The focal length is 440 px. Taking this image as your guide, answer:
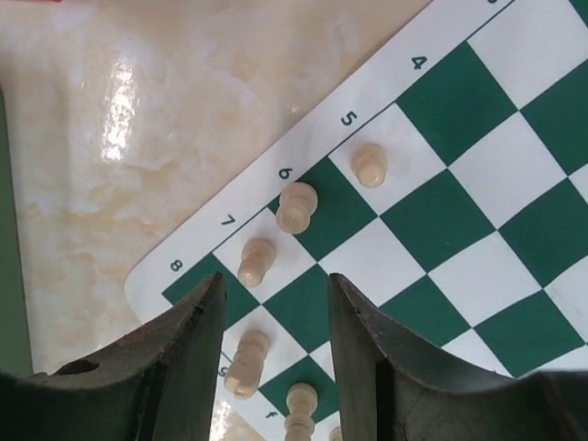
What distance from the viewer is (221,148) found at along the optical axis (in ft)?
0.663

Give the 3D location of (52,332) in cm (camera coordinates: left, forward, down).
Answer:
(13.7, 24.3, 6.4)

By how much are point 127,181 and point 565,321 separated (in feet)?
0.728

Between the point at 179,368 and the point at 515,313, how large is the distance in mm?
183

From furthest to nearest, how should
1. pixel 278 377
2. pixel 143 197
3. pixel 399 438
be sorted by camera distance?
pixel 278 377, pixel 143 197, pixel 399 438

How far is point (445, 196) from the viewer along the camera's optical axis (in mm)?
196

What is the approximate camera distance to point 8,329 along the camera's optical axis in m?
0.225

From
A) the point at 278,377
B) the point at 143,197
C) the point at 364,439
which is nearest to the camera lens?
the point at 364,439

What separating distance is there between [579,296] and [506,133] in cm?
8.6

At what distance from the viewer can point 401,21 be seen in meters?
0.179

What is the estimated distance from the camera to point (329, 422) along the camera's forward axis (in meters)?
0.240

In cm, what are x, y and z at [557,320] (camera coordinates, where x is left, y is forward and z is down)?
(-12.6, 20.8, 4.8)

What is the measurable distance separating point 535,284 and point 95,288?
0.222 metres

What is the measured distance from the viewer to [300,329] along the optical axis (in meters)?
0.224

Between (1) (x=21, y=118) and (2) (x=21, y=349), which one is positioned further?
(2) (x=21, y=349)

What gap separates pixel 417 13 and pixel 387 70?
2.5 centimetres

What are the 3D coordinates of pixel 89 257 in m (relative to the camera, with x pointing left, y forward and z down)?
(0.107, 0.226, 0.019)

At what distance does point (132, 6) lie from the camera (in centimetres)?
18.8

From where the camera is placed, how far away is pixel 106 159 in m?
0.209

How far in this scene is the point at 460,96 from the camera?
184mm

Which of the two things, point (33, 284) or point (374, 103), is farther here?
point (33, 284)

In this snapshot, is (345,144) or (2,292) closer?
(345,144)

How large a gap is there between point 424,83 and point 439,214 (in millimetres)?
58
